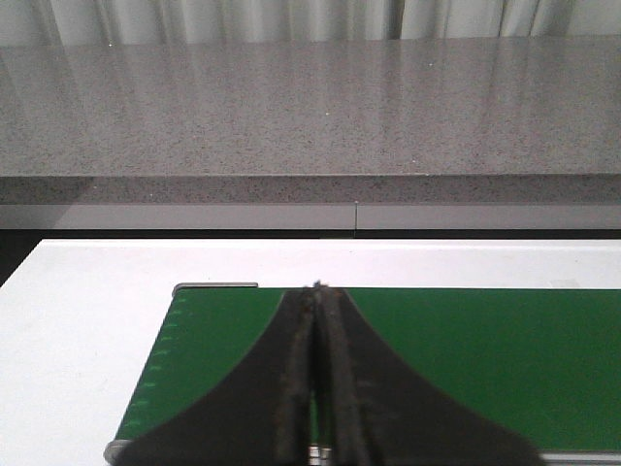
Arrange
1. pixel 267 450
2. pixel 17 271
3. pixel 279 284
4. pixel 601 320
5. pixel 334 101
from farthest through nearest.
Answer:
pixel 334 101
pixel 17 271
pixel 279 284
pixel 601 320
pixel 267 450

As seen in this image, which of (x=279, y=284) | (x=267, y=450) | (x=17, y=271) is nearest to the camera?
(x=267, y=450)

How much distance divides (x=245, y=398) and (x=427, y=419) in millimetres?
26

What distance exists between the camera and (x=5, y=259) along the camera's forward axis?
66.9 cm

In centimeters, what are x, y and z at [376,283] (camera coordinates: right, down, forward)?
(7.4, 8.2, 53.8)

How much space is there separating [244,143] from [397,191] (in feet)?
0.712

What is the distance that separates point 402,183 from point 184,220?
280mm

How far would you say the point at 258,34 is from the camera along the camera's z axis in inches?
44.08

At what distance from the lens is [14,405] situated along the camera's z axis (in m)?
0.421

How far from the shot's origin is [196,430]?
6.2 centimetres

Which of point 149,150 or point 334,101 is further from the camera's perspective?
point 334,101

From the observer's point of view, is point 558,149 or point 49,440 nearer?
point 49,440

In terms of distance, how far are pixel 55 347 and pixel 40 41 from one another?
3.081ft

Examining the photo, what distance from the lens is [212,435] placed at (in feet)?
0.199

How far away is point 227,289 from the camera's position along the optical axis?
43.5 cm

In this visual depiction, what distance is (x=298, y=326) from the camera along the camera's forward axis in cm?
9.7

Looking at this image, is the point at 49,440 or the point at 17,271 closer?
the point at 49,440

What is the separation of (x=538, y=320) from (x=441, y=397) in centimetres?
36.6

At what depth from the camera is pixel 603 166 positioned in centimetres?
55.0

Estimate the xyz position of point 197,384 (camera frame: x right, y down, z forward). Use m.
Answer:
(-0.084, 0.128, 0.354)

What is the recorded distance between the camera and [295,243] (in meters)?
0.608

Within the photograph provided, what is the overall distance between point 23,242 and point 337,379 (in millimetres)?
693

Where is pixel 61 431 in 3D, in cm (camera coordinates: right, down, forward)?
(-20.8, 18.3, 39.8)
